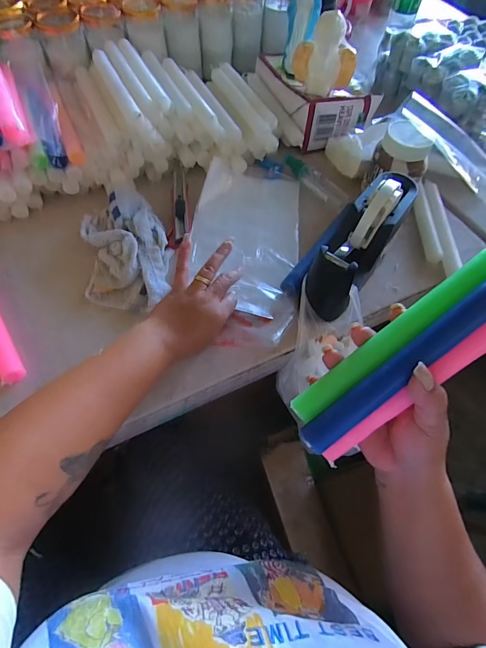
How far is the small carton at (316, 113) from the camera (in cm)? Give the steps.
Edge pixels: (255, 71), (372, 118)
Real span ≈ 23.3 cm
Apparent span = √((372 − 255)² + (118 − 71)²) = 126 px
Focal length ≈ 350 px
Depth = focal length × real span ÷ apparent span = 350 × 23.3 ÷ 126 = 64.7 cm
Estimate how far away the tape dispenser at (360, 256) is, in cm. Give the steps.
Edge pixels: (408, 177), (314, 313)
Real span ≈ 20.4 cm
Apparent span = √((408 − 314)² + (313 − 177)²) = 165 px
Depth = focal length × real span ÷ apparent span = 350 × 20.4 ÷ 165 = 43.3 cm
